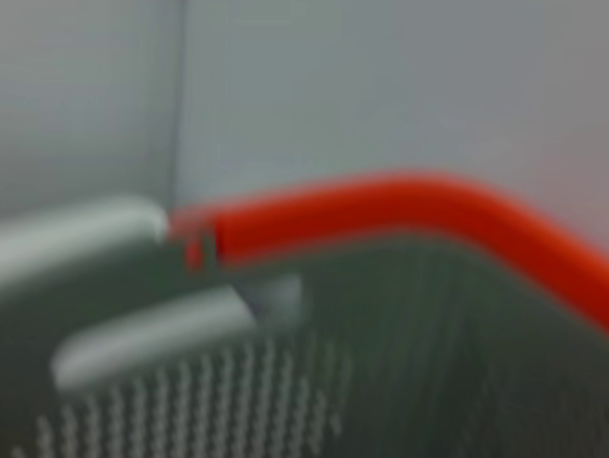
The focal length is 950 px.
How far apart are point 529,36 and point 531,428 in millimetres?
162

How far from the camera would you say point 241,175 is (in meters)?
0.66

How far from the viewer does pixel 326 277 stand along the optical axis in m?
0.39

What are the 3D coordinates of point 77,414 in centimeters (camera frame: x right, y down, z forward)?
(-8.3, 6.8, 35.1)

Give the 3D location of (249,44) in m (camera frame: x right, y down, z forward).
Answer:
(-0.036, -0.120, 0.614)

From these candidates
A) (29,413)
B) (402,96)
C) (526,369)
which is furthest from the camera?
(402,96)

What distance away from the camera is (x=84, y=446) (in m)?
0.36

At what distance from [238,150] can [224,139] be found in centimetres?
2.3

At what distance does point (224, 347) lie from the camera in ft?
1.25

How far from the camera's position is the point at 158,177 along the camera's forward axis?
80.2 centimetres

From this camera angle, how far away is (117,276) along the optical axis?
0.32 metres

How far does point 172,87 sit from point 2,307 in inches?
18.92

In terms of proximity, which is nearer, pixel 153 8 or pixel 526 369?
pixel 526 369

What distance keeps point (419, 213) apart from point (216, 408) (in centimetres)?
11.8

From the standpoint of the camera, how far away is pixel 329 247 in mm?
383

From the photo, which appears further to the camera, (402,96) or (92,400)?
(402,96)

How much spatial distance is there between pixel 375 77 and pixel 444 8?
0.221 feet

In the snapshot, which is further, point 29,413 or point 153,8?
point 153,8

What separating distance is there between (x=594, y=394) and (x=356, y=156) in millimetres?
205

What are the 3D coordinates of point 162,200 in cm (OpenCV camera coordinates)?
(-12.3, -2.4, 82.2)

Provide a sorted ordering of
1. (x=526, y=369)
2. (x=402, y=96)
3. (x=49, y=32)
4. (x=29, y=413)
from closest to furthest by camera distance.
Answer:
(x=29, y=413), (x=526, y=369), (x=402, y=96), (x=49, y=32)

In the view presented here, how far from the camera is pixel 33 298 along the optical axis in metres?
0.30

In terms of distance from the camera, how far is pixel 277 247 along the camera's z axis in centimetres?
36.4
